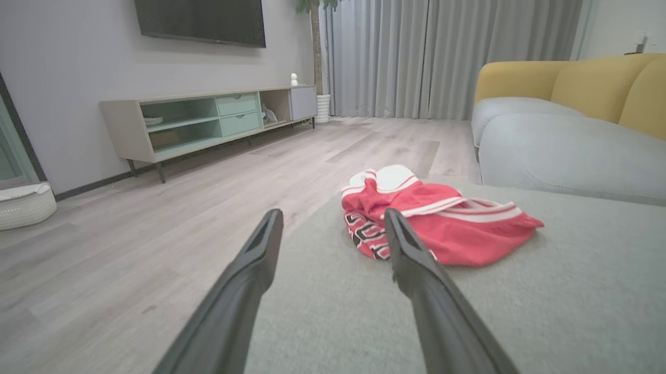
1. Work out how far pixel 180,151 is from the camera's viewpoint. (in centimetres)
The camera is 165 centimeters from pixel 180,151.
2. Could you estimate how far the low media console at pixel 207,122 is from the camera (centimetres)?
Somewhere near 197 centimeters.
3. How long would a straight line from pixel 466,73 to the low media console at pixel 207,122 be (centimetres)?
They're about 308 centimeters apart.
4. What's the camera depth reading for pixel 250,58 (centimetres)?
Roughly 249 centimeters.
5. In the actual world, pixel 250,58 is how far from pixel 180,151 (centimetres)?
Close to 139 centimeters.
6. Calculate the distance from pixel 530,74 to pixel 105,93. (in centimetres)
332 centimeters or so.
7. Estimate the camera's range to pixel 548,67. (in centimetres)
About 216 centimeters from the camera.
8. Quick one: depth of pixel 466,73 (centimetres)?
The camera is 316 centimeters from pixel 466,73.
